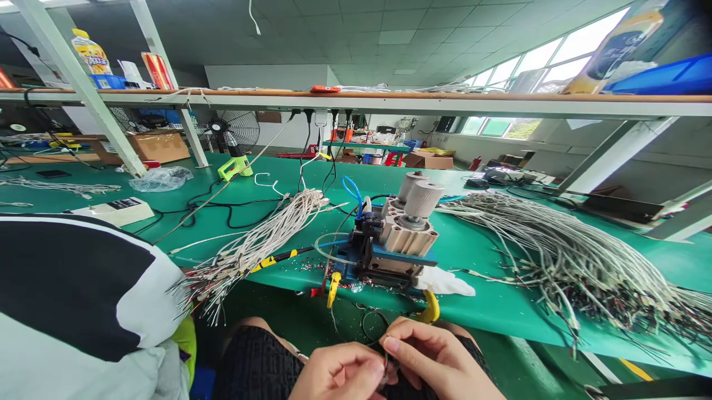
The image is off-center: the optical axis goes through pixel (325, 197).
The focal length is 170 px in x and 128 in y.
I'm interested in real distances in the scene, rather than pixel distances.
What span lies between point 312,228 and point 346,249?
5.68 inches

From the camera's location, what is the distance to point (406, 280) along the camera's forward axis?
285mm

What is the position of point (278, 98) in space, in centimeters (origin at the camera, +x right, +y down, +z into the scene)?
(-13.9, -38.6, 51.2)

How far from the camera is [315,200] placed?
627mm

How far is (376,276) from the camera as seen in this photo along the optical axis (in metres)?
0.295

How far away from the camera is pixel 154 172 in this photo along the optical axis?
81.0 centimetres

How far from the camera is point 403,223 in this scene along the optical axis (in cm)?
22.3

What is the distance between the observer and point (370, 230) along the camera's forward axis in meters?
0.250

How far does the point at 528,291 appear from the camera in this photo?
1.093ft

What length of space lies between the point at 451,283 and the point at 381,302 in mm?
127

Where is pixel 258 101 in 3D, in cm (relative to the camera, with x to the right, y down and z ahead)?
(-19.4, -37.1, 50.6)

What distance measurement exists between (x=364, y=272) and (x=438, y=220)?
42.3 cm

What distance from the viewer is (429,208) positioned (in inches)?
7.65

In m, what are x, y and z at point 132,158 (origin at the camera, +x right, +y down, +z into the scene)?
(-0.860, -0.226, 0.773)

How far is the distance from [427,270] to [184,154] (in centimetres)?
181.2

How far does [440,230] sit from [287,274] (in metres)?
0.472

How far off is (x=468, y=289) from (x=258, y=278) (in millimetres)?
388

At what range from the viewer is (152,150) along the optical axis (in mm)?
1120
